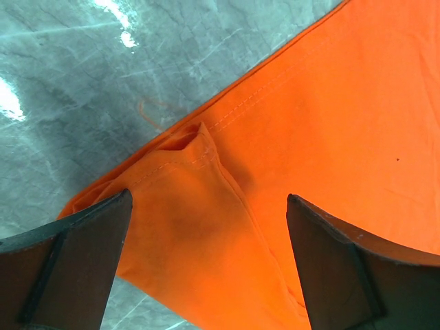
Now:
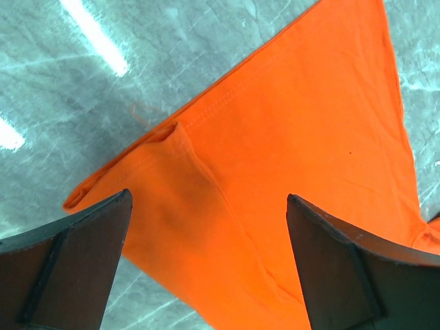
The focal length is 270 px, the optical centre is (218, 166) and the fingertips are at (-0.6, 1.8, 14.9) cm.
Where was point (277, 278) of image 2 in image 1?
[298, 295]
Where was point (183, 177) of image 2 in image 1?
[203, 189]
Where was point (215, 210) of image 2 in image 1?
[237, 227]
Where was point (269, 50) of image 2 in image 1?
[322, 30]
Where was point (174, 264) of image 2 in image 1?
[186, 286]
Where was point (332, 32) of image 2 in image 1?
[403, 7]
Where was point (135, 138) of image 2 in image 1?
[143, 142]
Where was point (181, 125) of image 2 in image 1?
[205, 127]
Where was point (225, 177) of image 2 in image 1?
[253, 188]
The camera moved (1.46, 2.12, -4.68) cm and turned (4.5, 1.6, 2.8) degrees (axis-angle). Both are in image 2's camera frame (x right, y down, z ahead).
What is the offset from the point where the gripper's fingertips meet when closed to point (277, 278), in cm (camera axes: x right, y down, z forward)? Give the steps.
In image 1: (298, 295)
Lens distortion: small
Without the rotation = (298, 295) rotated by (-4.5, -1.6, -2.8) degrees = (300, 317)
Shift in y = 317 - 278 = 39 px
Pixels from centre = 317 - 166 = 151 px
Depth = (focal length · move down - pixels from centre · move ahead) / shift = (270 · 2.12 - 151 · (-4.68)) / 39 = (572.4 - (-706.68)) / 39 = 1279.08 / 39 = 32.8 cm
Right of the camera = (x - centre x) · depth / focal length = (277 - 218) · 32.8 / 270 = 7.2 cm
Down from the camera = (y - centre y) · depth / focal length = (278 - 166) · 32.8 / 270 = 13.6 cm
From the fingertips = (right, down, depth) - fingertips = (7.2, 13.6, 32.8) - (-0.6, 1.8, 14.9) = (7.8, 11.8, 17.9) cm
Between the fingers? no
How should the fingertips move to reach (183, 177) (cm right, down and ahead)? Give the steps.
In image 1: (203, 189)
Lens distortion: small
Without the rotation = (203, 189) rotated by (-4.5, -1.6, -2.8) degrees = (197, 212)
Shift in y = 212 - 177 = 35 px
Pixels from centre = 212 - 166 = 46 px
Depth = (focal length · move down - pixels from centre · move ahead) / shift = (270 · 2.12 - 46 · (-4.68)) / 35 = (572.4 - (-215.28)) / 35 = 787.68 / 35 = 22.5 cm
Right of the camera = (x - centre x) · depth / focal length = (183 - 218) · 22.5 / 270 = -2.9 cm
Down from the camera = (y - centre y) · depth / focal length = (177 - 166) · 22.5 / 270 = 0.9 cm
From the fingertips = (right, down, depth) - fingertips = (-2.9, 0.9, 22.5) - (-0.6, 1.8, 14.9) = (-2.3, -0.9, 7.6) cm
Between the fingers? no
